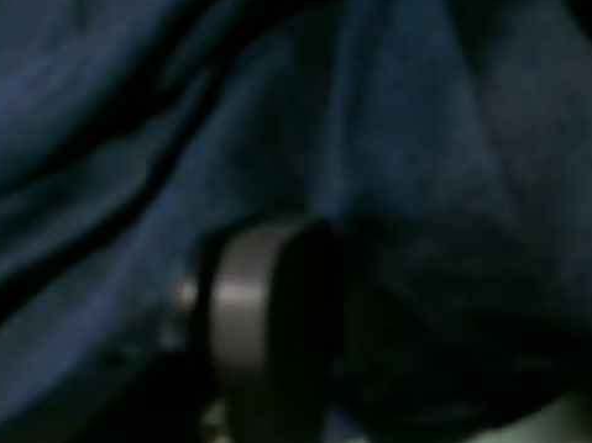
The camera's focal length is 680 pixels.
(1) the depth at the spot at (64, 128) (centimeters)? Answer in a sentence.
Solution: The camera is 16.3 centimetres from the spot at (64, 128).
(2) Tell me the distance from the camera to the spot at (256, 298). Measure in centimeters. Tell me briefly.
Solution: 8.5 centimetres from the camera.
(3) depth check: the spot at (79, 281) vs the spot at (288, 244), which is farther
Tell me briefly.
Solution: Probably the spot at (79, 281).
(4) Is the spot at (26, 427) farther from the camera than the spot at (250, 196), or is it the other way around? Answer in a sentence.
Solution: My answer is the spot at (250, 196).
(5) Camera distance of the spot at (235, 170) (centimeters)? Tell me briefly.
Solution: 13.8 centimetres, roughly.
